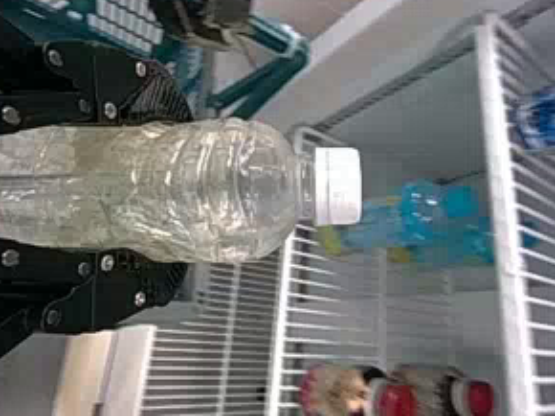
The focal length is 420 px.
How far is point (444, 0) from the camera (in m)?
0.363
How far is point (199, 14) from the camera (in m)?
0.216
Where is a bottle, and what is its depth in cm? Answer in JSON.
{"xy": [194, 190], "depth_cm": 13.7}
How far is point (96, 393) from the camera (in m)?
0.804
